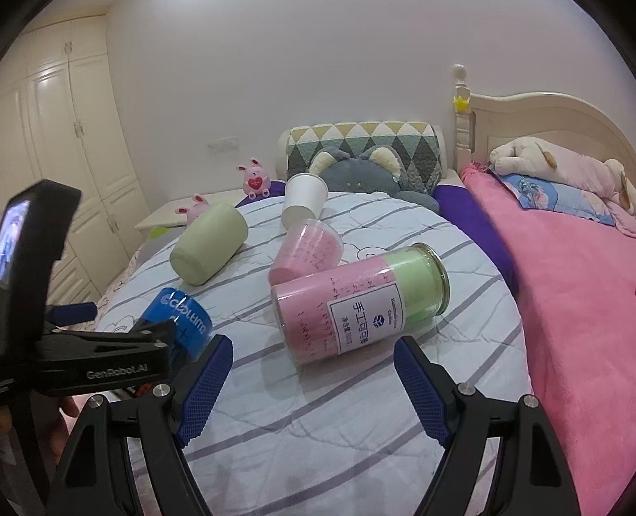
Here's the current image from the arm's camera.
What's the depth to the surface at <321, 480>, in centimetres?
Maybe 11 centimetres.
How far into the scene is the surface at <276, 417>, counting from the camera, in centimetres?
15 centimetres, roughly.
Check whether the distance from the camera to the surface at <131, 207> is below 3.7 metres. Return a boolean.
true
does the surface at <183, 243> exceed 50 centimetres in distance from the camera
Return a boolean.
false
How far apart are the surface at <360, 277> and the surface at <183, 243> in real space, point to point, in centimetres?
I get 23 centimetres.
